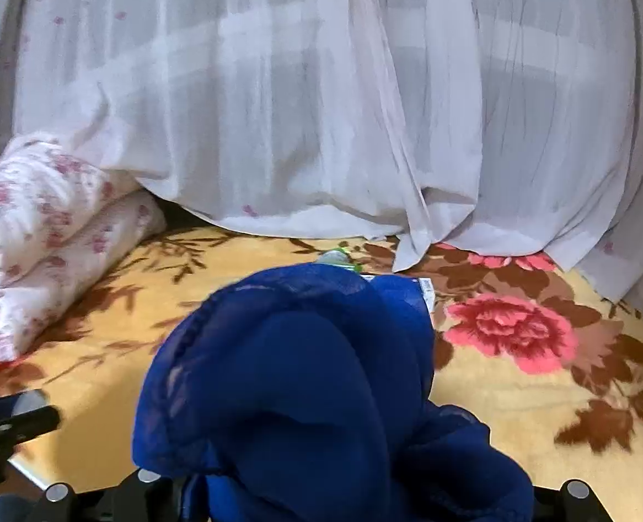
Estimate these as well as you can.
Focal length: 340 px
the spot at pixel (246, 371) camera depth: 0.058 m
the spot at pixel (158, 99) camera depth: 0.585 m
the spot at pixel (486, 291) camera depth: 0.496 m
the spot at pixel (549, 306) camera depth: 0.447 m
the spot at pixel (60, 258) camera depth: 0.491 m
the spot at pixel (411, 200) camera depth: 0.555 m
